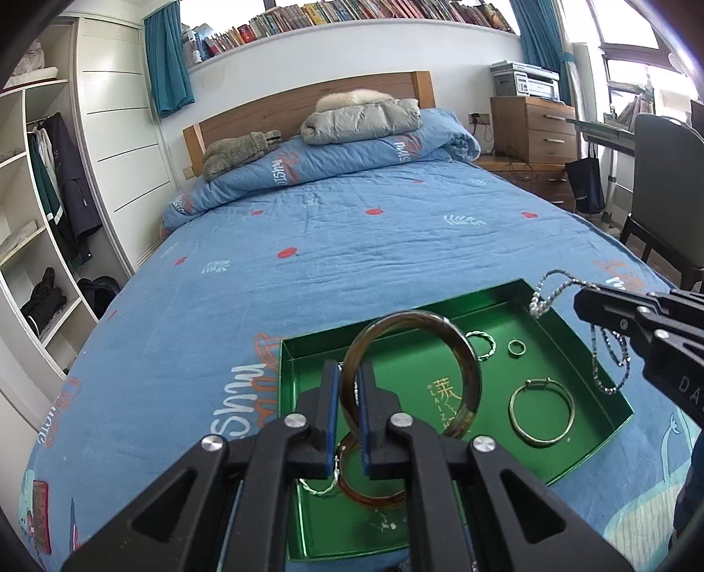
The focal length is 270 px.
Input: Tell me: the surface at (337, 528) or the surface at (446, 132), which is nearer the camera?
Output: The surface at (337, 528).
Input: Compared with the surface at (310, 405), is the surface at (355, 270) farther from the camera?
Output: Yes.
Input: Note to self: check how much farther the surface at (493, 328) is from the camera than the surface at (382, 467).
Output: Roughly 21.2 centimetres.
